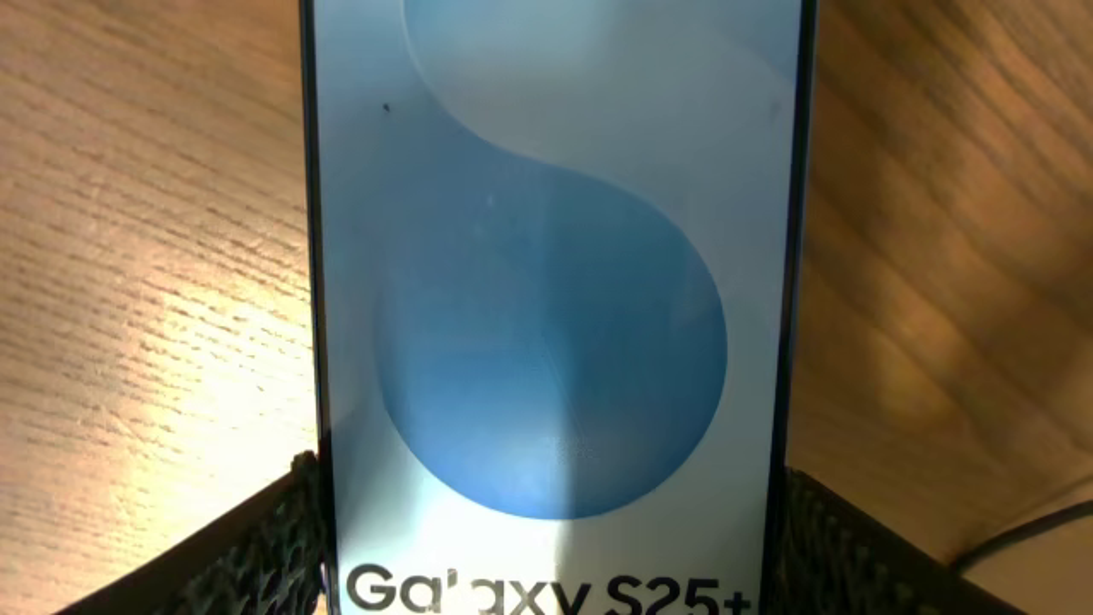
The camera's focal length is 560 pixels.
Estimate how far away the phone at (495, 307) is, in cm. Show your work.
True size ≈ 7.1 cm
Opposite edges: (315, 307), (793, 307)
Size in the image = 793 - 315 = 478 px
Distance = focal length × true size / size in the image = 560 × 7.1 / 478 = 8.3 cm
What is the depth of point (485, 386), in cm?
8.2
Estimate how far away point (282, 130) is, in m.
0.10
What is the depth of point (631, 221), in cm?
7.8
